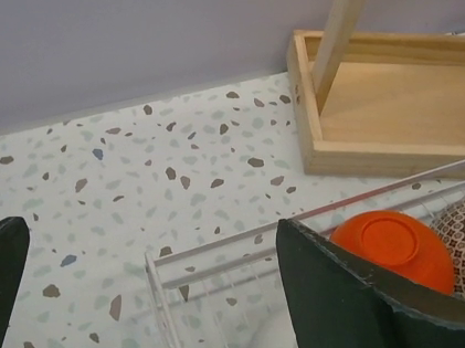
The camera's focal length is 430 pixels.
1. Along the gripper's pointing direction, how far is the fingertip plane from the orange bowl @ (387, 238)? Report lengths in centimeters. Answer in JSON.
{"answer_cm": 11.3}
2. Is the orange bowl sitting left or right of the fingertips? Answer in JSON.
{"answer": "right"}
